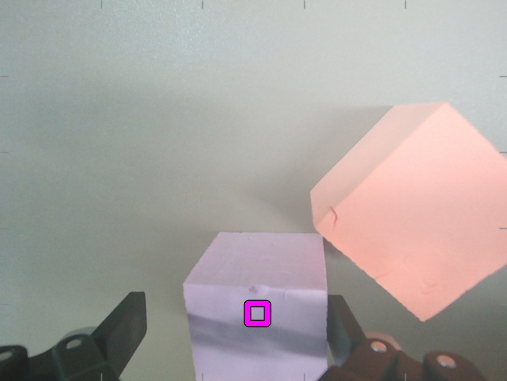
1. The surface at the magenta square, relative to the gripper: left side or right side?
Right
